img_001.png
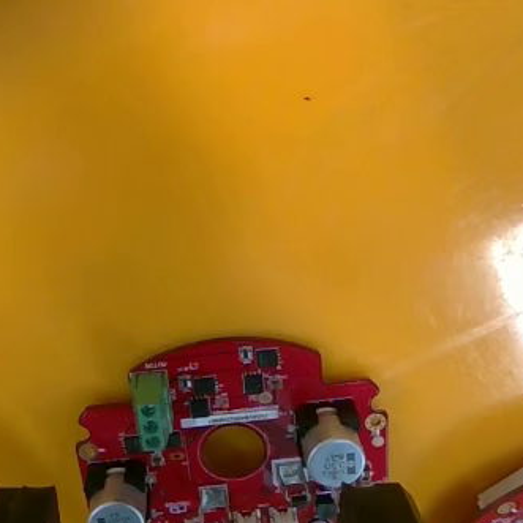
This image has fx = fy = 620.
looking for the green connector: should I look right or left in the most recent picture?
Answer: left
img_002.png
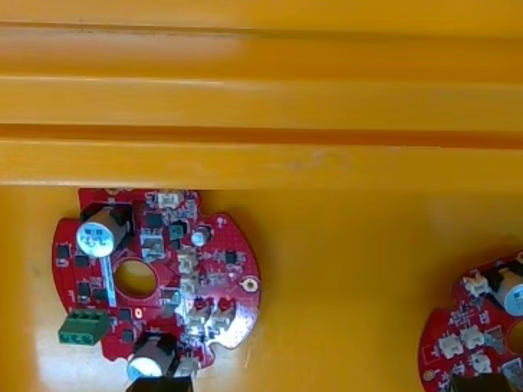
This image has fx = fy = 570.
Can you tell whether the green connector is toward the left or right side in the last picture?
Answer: left
